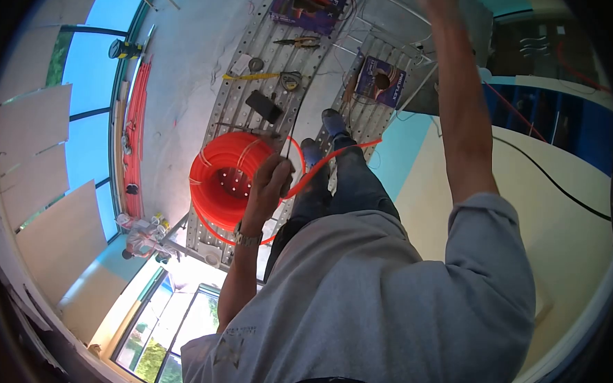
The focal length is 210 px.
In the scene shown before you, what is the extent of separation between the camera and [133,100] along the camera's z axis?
2.37 m

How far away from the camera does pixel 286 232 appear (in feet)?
1.61

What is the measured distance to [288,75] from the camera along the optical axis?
77.0 centimetres

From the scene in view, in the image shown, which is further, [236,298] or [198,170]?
[198,170]

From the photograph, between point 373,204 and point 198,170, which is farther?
point 198,170

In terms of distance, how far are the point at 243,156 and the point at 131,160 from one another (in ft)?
11.73

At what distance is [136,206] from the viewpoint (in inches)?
121.87

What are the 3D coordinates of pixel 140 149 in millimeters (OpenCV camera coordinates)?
(-2807, -736, 2727)

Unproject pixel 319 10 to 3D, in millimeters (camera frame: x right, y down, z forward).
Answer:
(54, -712, 603)

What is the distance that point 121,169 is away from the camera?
2750mm

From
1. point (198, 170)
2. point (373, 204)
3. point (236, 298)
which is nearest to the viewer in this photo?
point (236, 298)

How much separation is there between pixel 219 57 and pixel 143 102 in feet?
5.11

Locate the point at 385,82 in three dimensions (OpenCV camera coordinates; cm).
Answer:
(46.6, -64.8, 107.5)

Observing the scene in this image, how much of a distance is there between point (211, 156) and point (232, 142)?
0.10 meters

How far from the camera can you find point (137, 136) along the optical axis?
265.3 centimetres

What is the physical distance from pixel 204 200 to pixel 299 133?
201.7cm

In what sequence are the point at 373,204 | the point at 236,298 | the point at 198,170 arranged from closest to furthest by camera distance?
the point at 236,298, the point at 373,204, the point at 198,170

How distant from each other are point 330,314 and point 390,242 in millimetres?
194

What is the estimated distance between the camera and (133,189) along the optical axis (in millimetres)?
2902

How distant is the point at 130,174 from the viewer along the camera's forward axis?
289.1 cm

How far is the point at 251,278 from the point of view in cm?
39.5

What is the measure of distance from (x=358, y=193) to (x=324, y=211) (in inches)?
4.57
